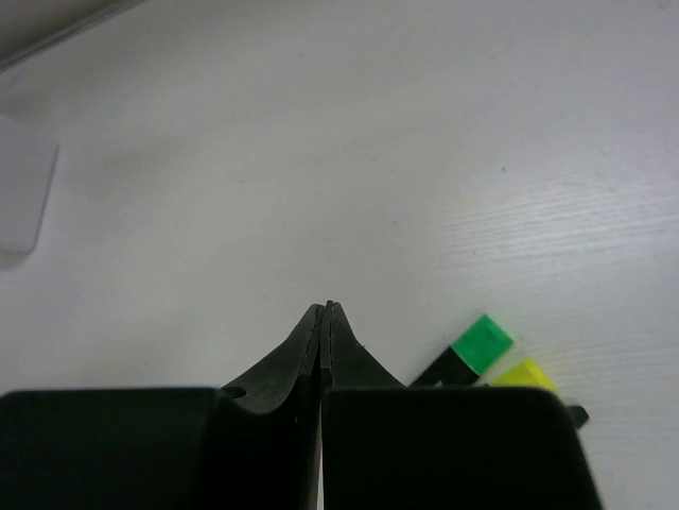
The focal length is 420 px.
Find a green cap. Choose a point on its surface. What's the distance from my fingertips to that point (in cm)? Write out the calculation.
Where the fingertips would meet: pixel (326, 312), depth ≈ 14.9 cm
Green cap: pixel (484, 342), depth ≈ 27.0 cm
Forward = object depth - fingertip depth = 27.0 - 14.9 = 12.1 cm
Right of the fingertips ≈ 9.7 cm
Down from the fingertips ≈ 3.5 cm
Distance = √(forward² + right² + down²) = √(12.1² + 9.7² + 3.5²) = 15.9 cm
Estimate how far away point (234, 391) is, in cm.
7.4
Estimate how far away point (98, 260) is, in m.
0.441
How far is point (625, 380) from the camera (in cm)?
24.9
